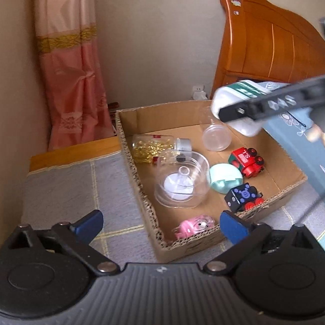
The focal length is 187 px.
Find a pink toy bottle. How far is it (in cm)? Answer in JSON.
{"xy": [193, 226], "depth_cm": 21.4}
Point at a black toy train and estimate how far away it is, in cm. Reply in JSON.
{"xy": [243, 197], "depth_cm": 24.1}
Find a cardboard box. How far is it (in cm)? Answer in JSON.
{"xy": [136, 175], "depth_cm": 21.8}
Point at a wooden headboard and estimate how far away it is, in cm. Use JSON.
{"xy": [271, 47], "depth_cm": 83.2}
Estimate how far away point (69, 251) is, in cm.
6.9
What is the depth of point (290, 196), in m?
0.252
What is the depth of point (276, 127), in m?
0.687
